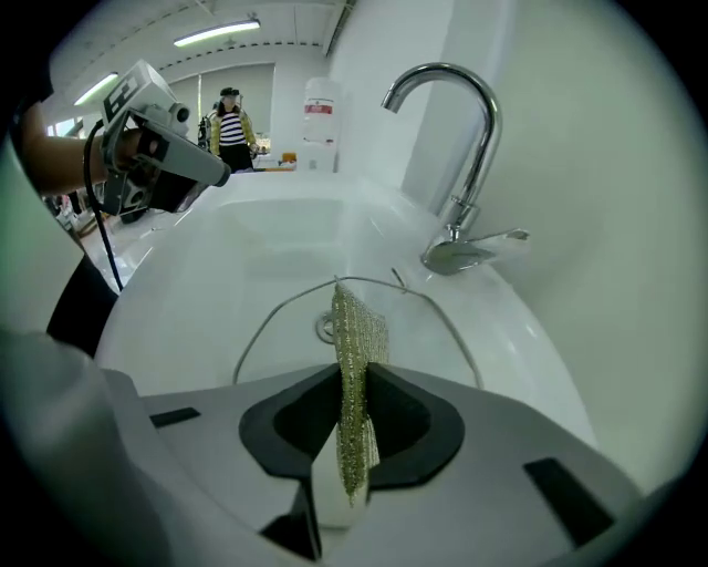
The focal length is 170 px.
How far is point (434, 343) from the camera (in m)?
0.182
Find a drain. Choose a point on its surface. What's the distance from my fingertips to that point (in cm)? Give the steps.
Where the fingertips would meet: at (344, 361), depth: about 10.7 cm
Drain: at (323, 323), depth: about 31.3 cm
Ahead = object depth - fingertip depth = 31.3 - 10.7 = 20.6 cm
Right of the fingertips: about -5.3 cm
Down from the fingertips: about 2.7 cm
Distance = sqrt(ahead^2 + right^2 + down^2) = sqrt(20.6^2 + (-5.3)^2 + 2.7^2) = 21.4 cm
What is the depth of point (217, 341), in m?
0.232
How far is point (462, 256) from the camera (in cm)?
16.6
